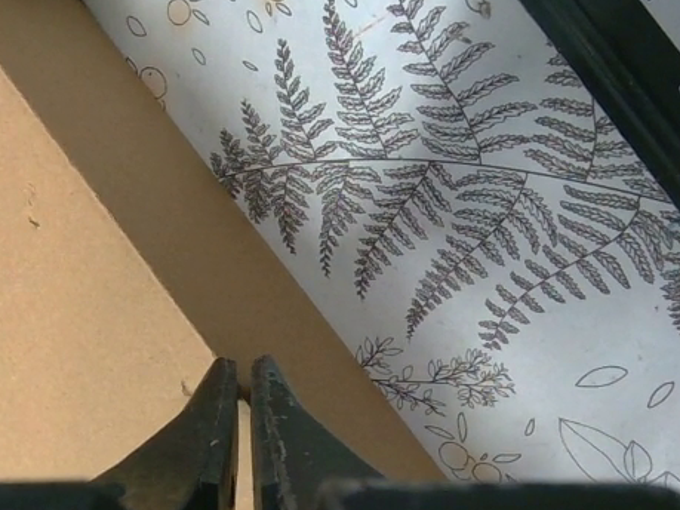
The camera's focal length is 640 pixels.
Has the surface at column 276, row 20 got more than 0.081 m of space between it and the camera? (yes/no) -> Yes.
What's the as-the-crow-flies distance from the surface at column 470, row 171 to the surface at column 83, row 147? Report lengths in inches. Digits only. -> 3.9
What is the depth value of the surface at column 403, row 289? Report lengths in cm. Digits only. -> 18.8
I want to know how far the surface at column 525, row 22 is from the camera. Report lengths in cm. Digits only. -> 15.6
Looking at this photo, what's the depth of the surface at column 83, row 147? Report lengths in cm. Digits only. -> 15.6
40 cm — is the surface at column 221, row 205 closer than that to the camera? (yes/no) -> Yes.
